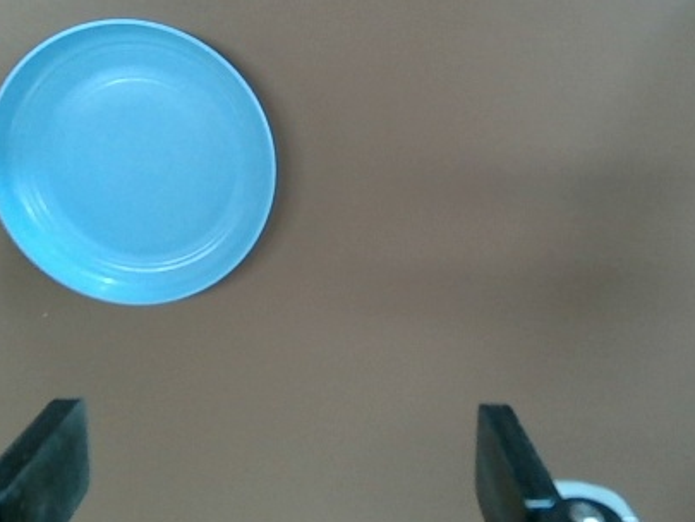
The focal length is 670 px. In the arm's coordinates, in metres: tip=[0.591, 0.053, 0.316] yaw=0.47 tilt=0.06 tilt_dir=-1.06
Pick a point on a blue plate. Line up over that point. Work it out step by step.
Blue plate: pixel (131, 148)
Going straight down, the gripper lands at: (311, 182)
Gap right in the picture ≈ -0.126 m
Gap up in the picture ≈ 0.027 m
Picture right, in the arm's axes = (cos(yaw), sin(yaw)) = (cos(0.47), sin(0.47)) = (0.892, 0.453)
Picture up, in the arm's axes = (-sin(yaw), cos(yaw)) = (-0.453, 0.892)
Move = gap right · picture right + gap up · picture up = -0.126 · (0.892, 0.453) + 0.027 · (-0.453, 0.892) = (-0.125, -0.033) m
New position = tip + move = (0.591, 0.053) + (-0.125, -0.033) = (0.466, 0.020) m
Distance to move = √((-0.125)² + (-0.033)²) = 0.129 m
Lined up before the move (within 0.02 m)? 0.129 ≥ 0.02, so no
